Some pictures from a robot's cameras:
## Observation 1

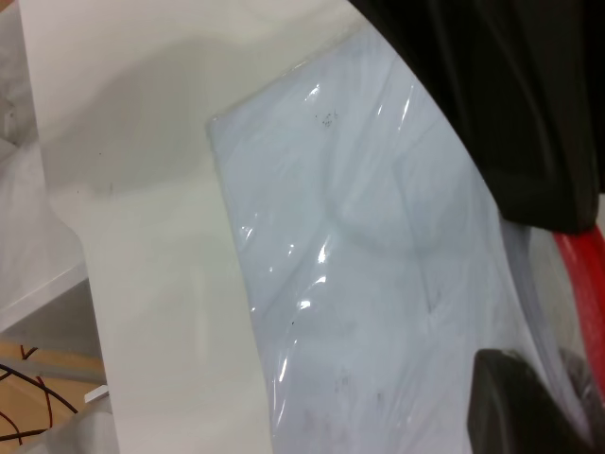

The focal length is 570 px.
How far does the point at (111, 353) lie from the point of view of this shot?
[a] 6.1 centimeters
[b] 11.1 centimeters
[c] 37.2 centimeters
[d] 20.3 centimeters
c

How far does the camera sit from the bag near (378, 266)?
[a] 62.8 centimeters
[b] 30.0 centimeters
b

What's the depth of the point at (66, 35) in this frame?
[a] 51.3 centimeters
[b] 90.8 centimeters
a

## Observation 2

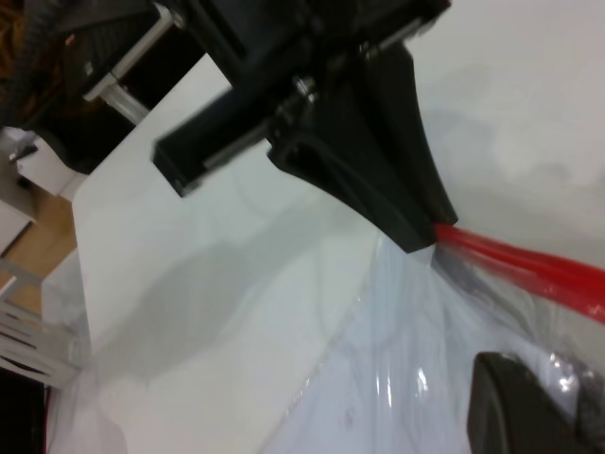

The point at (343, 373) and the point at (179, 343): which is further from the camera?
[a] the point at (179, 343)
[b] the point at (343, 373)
a

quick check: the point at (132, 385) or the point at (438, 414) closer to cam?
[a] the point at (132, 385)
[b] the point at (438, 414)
b

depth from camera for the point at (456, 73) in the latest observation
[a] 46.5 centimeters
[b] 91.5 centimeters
a

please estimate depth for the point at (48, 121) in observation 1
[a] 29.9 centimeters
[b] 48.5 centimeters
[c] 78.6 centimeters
b

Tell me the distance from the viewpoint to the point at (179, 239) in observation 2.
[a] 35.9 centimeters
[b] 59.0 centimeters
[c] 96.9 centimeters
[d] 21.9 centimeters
b

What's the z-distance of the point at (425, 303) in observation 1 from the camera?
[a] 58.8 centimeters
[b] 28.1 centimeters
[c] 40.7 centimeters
b

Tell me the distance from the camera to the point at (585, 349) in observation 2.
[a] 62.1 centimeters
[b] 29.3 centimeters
b

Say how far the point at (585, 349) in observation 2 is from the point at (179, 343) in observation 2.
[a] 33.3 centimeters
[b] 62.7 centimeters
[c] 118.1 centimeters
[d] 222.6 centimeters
a

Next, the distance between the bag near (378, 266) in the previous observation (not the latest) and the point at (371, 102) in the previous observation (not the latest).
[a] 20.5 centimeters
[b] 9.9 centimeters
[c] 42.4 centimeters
b

